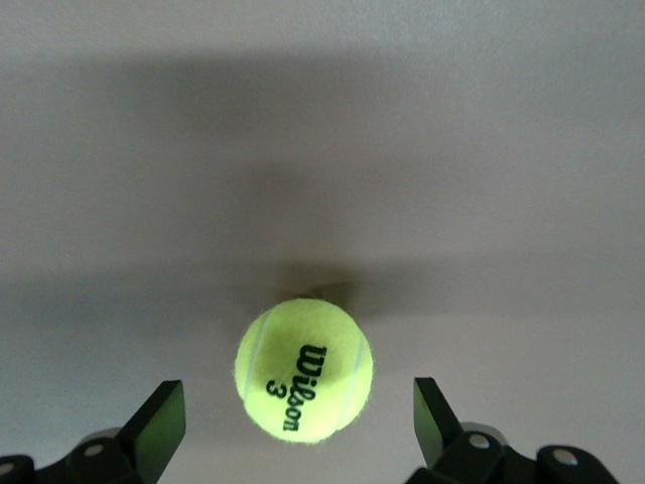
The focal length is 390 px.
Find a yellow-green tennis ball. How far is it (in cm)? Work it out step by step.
Position in the image: (303, 362)
Edge pixels: (266, 311), (340, 428)
Span in pixels = sqrt((340 - 266)**2 + (428 - 311)**2) = 138 px
True span ~ 6.3 cm
Depth = focal length * true span / span in pixels = 390 * 6.3 / 138 = 17.8 cm
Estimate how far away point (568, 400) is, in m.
0.250
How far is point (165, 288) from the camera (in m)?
0.216
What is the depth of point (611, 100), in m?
0.169
